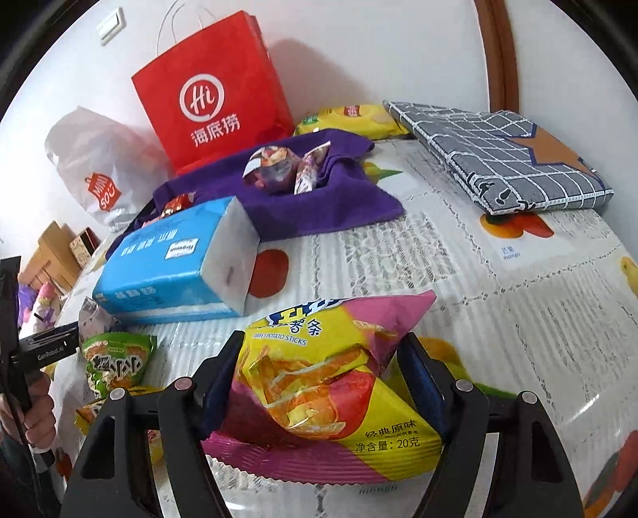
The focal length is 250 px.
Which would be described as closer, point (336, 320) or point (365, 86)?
point (336, 320)

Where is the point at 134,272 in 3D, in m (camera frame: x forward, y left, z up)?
(0.146, 0.144, -0.001)

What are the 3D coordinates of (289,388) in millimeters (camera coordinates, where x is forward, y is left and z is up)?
(74, 11, -39)

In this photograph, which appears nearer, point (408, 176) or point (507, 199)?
point (507, 199)

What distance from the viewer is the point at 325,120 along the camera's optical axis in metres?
0.345

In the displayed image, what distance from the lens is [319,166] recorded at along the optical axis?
0.823 feet

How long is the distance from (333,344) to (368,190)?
163 millimetres

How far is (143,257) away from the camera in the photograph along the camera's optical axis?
0.503 feet

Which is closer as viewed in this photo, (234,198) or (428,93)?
(234,198)

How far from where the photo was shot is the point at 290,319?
9.3cm

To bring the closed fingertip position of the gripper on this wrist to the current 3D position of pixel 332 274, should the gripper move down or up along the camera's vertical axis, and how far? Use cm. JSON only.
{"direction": "up", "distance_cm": 3.4}

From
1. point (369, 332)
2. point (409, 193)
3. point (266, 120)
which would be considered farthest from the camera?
point (266, 120)

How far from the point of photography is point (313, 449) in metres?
0.067

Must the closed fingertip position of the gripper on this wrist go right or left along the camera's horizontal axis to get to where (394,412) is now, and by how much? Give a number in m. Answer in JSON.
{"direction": "right", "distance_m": 0.021}

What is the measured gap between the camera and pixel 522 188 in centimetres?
16.0

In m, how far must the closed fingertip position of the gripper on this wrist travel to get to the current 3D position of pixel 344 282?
0.052

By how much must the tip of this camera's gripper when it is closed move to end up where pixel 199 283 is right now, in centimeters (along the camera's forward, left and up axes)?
(0.5, 7.6, 2.9)

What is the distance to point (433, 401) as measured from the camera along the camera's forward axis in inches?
2.70

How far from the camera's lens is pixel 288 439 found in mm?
70

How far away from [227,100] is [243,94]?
2.8 centimetres

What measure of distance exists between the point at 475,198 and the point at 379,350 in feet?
0.609

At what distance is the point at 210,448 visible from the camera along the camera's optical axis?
69mm

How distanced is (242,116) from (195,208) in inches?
9.06

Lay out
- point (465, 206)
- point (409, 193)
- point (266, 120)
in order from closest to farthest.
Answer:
point (465, 206), point (409, 193), point (266, 120)

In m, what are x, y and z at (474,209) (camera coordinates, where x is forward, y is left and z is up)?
(0.187, -0.135, 0.056)

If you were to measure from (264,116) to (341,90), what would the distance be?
0.606ft

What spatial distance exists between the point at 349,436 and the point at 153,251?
0.578 ft
